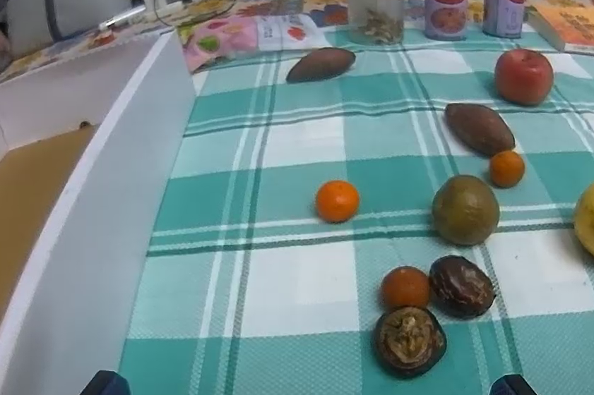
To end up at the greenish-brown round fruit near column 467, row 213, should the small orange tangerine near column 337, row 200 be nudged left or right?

Right

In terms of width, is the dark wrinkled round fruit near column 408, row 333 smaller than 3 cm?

No

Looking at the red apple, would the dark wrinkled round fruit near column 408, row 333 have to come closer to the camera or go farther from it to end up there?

Farther

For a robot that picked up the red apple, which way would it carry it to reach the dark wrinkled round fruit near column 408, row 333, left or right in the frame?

Left

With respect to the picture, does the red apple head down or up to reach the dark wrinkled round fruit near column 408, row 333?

Down

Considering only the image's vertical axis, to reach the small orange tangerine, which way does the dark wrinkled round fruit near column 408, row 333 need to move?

Up

